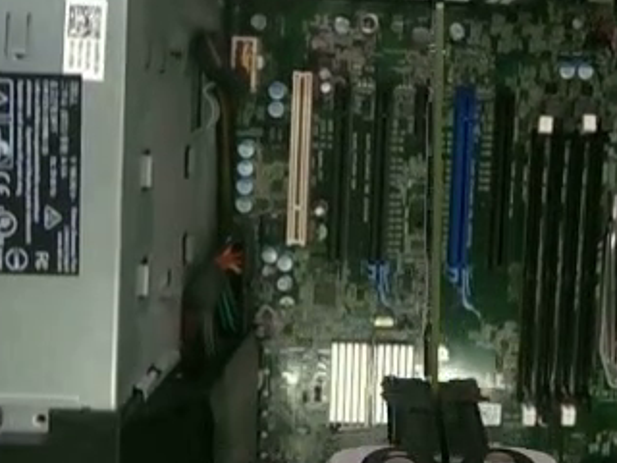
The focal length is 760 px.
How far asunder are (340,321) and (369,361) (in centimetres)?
2.5

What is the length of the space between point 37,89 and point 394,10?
7.58 inches

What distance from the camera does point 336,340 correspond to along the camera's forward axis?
39.9cm

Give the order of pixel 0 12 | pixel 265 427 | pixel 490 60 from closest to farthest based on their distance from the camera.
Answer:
pixel 0 12 < pixel 490 60 < pixel 265 427

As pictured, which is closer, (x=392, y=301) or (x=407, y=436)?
(x=407, y=436)

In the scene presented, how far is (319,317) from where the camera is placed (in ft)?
1.310

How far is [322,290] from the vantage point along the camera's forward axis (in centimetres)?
39.7

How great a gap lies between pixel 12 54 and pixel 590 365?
0.306 metres

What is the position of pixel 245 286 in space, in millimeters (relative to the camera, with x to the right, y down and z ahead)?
(-29, 26, 379)

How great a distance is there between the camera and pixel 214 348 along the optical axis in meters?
0.335

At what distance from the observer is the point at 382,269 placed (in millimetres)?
383

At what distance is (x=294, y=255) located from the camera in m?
0.395

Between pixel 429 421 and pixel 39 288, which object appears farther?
pixel 39 288

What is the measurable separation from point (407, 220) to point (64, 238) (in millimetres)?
187

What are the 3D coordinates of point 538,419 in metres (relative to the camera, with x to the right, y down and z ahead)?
(0.118, 0.097, 0.388)

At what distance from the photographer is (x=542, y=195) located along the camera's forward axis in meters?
0.379

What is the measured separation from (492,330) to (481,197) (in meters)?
0.070

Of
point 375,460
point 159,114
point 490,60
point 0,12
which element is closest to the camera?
point 375,460

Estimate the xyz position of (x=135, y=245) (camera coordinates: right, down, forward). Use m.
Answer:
(-0.058, 0.004, 0.269)

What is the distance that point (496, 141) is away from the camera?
374 mm

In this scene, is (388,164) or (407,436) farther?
(388,164)

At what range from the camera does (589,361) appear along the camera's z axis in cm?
38.7

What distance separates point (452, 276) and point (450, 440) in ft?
0.864
